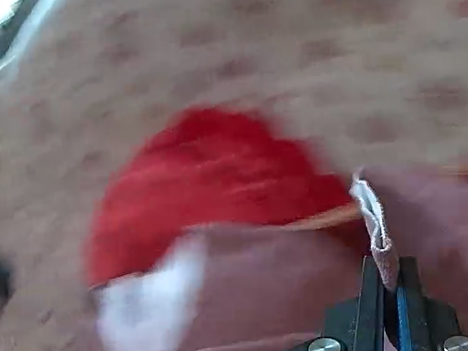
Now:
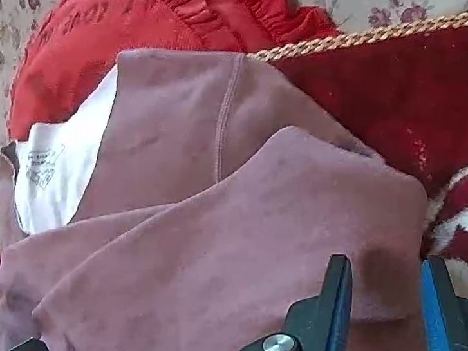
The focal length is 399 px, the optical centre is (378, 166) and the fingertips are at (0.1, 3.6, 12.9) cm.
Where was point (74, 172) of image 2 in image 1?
[159, 317]
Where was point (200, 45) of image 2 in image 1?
[257, 210]
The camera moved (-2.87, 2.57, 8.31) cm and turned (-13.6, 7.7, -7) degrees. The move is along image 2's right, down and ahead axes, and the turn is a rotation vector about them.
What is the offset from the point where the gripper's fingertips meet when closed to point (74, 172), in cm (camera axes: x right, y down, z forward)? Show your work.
Match in image 1: (159, 317)
Lens distortion: too large to triangulate
Depth ≈ 20.4 cm
Right of the camera ≈ -19.7 cm
Down from the camera ≈ 0.4 cm
From the fingertips = (right, down, depth) - fingertips = (-19.7, 0.4, 20.4) - (0.1, 3.6, 12.9) = (-19.8, -3.2, 7.5) cm
Between the fingers? no
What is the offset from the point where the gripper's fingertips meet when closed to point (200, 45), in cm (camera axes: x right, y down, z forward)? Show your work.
Match in image 1: (257, 210)
Lens distortion: too large to triangulate
Depth ≈ 22.0 cm
Right of the camera ≈ -11.0 cm
Down from the camera ≈ -7.5 cm
From the fingertips = (right, down, depth) - fingertips = (-11.0, -7.5, 22.0) - (0.1, 3.6, 12.9) = (-11.1, -11.1, 9.1) cm
Between the fingers? no
